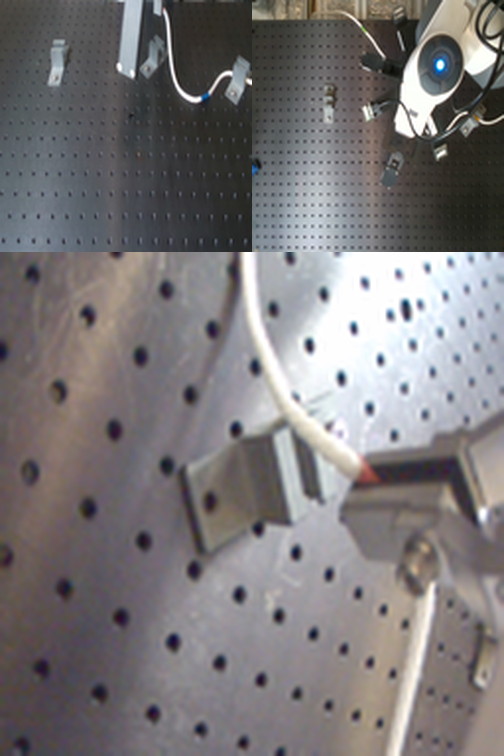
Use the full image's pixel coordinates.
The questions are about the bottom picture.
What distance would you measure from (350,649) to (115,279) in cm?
19.0

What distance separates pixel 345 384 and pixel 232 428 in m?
0.071

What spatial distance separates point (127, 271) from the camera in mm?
172

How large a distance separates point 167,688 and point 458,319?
0.279m

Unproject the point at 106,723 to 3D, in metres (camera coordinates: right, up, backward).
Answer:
(-0.060, -0.068, -0.174)

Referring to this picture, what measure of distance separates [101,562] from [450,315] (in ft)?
0.884

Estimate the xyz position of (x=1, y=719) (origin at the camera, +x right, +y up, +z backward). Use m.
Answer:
(-0.096, -0.062, -0.150)

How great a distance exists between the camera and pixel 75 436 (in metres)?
0.165

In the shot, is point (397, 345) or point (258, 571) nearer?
point (258, 571)

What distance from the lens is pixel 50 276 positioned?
0.508 feet

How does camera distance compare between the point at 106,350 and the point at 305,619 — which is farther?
the point at 305,619

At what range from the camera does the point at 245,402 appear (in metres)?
0.207

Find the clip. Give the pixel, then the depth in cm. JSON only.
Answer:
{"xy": [253, 479], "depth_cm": 20.4}

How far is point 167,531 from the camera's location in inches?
7.40

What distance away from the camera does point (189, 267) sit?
188mm

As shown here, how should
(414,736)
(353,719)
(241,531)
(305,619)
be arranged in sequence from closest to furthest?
(241,531) → (305,619) → (353,719) → (414,736)

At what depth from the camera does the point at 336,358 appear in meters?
0.238

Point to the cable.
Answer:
[288,405]

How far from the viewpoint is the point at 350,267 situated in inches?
9.54
